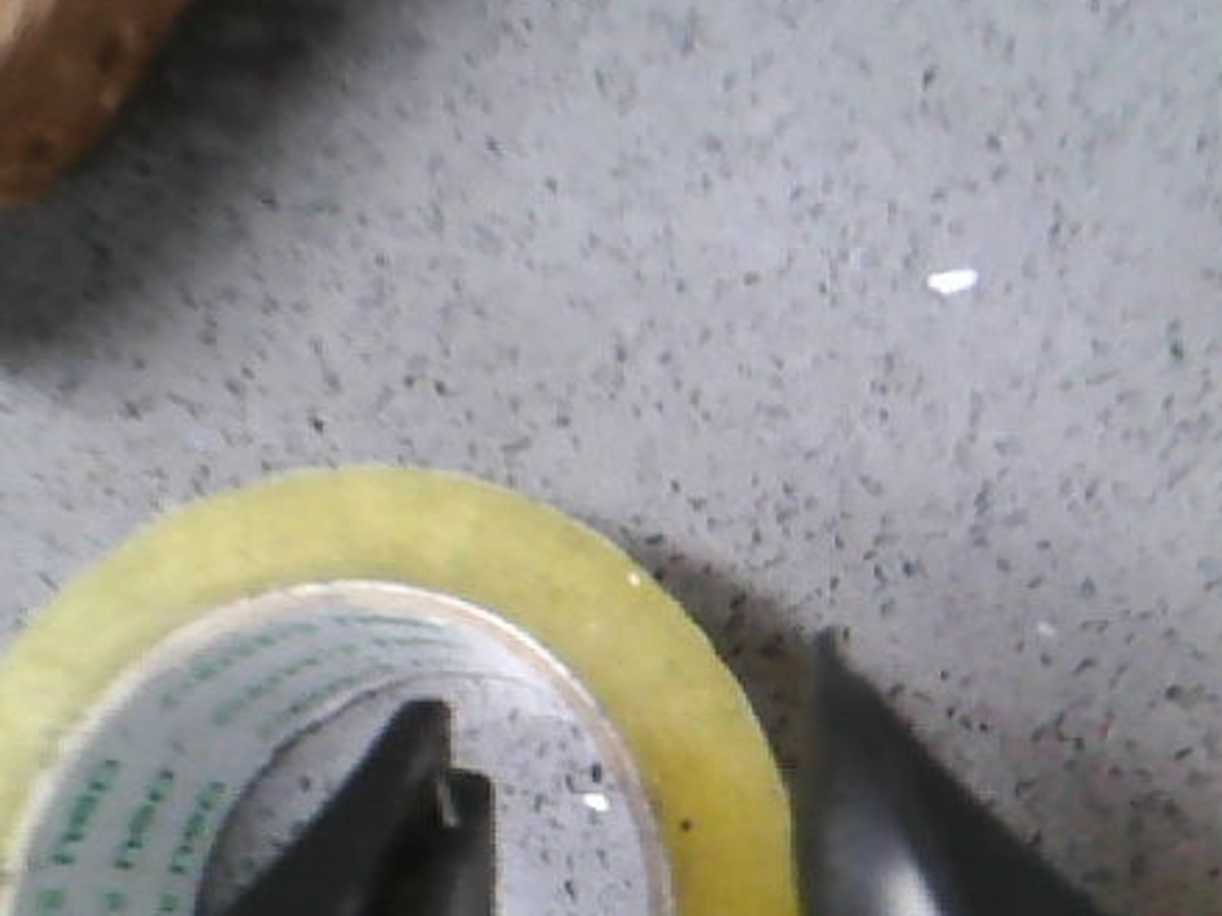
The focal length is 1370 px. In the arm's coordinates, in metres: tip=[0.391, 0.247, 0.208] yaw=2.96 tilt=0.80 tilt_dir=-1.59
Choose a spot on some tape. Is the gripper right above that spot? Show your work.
Tape: at (201, 686)
Going straight down, the gripper lands at: (702, 849)
Gap right in the image ≈ -0.065 m
Gap up in the image ≈ 0.024 m
Image right, in the arm's axes = (cos(yaw), sin(yaw)) = (cos(2.96), sin(2.96)) = (-0.984, 0.181)
Image up, in the arm's axes = (-sin(yaw), cos(yaw)) = (-0.181, -0.984)
Move = gap right × image right + gap up × image up = -0.065 × (-0.984, 0.181) + 0.024 × (-0.181, -0.984) = (0.060, -0.035) m
Target = tip + move = (0.391, 0.247) + (0.060, -0.035) = (0.451, 0.212) m
Distance to move = √(0.060² + (-0.035)²) = 0.069 m
Lined up (within 0.02 m)? 0.069 ≥ 0.02, so no
